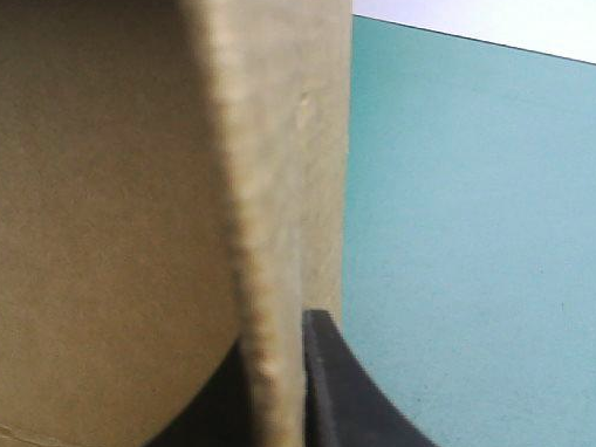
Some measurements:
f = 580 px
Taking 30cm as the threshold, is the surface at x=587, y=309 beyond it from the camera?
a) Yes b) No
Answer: a
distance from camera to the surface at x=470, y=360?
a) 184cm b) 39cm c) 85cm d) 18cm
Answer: b
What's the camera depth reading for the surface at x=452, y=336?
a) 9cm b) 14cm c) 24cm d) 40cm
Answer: d
